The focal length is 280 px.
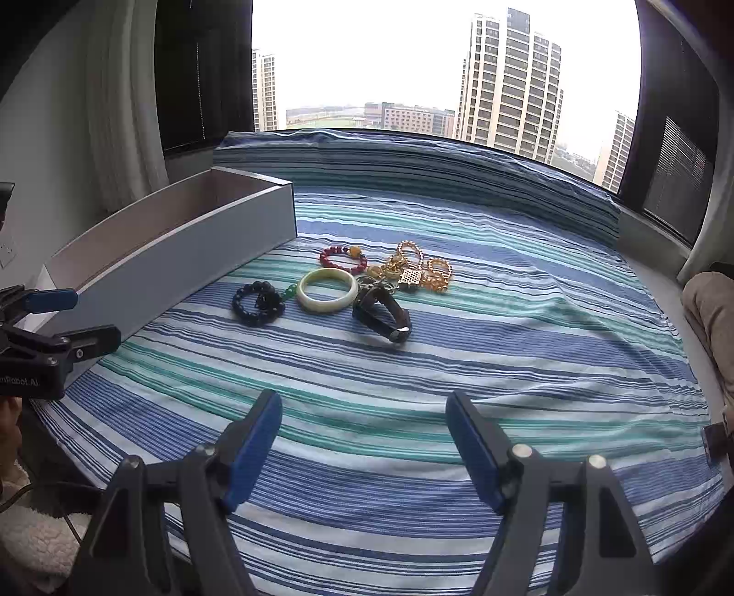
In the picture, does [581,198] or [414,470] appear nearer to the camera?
[414,470]

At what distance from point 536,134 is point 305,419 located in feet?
3.061

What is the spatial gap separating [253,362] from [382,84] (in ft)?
2.716

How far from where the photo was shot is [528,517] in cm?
4.5

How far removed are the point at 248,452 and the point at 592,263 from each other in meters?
0.700

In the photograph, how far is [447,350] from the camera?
300mm

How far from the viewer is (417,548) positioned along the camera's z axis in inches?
6.14

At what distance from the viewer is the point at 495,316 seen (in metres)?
0.339

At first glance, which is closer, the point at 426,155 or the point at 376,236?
the point at 376,236

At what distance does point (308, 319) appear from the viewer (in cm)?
32.9

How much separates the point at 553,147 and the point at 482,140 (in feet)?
0.790

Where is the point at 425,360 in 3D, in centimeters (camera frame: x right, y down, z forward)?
(6.5, 4.7, 28.9)

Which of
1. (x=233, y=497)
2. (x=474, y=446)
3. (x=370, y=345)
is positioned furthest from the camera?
(x=370, y=345)

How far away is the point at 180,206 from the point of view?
1.692ft

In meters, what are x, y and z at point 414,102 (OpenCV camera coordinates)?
(0.148, -0.628, 0.645)

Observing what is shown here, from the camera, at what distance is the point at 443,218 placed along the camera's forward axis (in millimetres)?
547

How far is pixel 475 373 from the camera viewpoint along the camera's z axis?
0.277 meters
